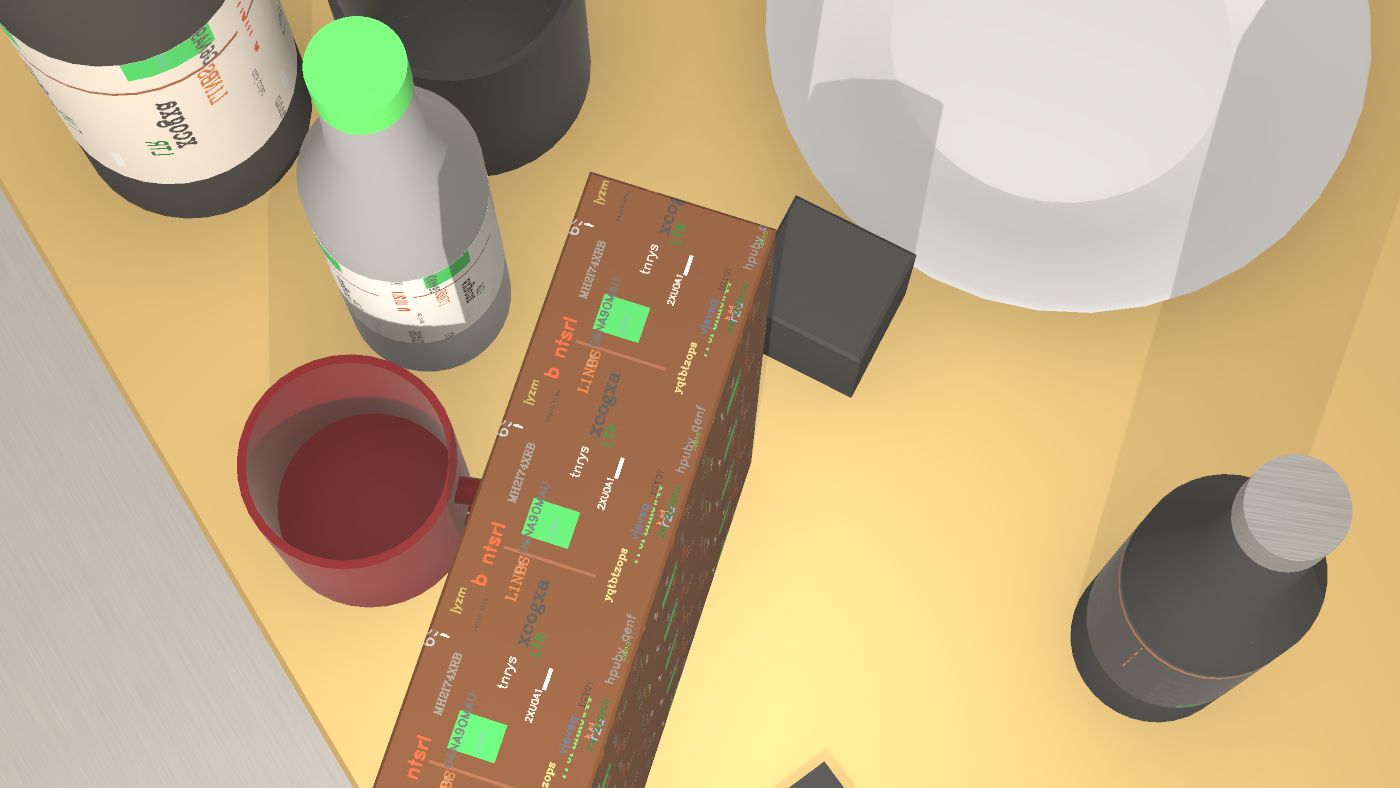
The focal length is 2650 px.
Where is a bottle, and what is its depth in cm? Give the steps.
Pixel: (400, 202)
Opposite edges: (310, 222), (484, 164)
Size in the image = √((484 - 310)² + (222 - 164)²) = 183 px
Real size ≈ 5.8 cm
Depth = focal length · real size / size in the image = 2650 · 5.8 / 183 = 84.0 cm
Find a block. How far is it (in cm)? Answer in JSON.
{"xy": [831, 295], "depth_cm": 92.8}
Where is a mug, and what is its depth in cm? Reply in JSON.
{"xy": [356, 479], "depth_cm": 96.0}
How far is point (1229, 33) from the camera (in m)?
1.004
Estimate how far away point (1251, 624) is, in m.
0.789
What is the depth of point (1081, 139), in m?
0.994
